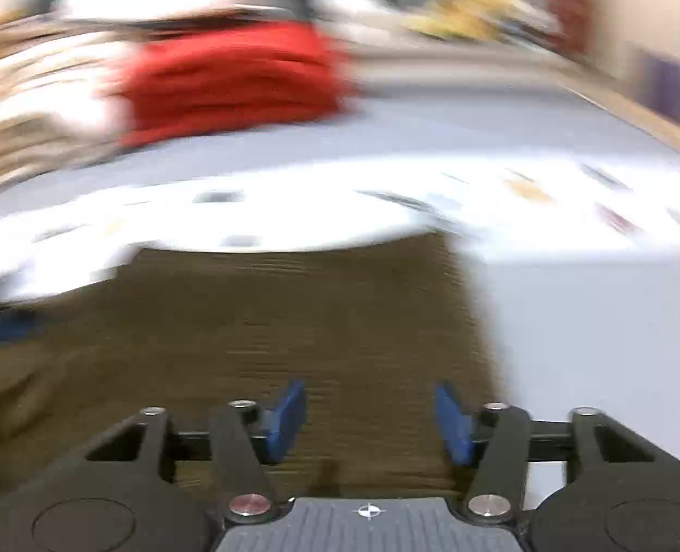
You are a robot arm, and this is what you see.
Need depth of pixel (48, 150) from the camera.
87.5 cm
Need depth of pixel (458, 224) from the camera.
43.5 cm
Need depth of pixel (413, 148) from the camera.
66.0 cm
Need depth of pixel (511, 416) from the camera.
8.5 cm
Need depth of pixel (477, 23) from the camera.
128.1 cm
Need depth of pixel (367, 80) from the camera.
129.3 cm
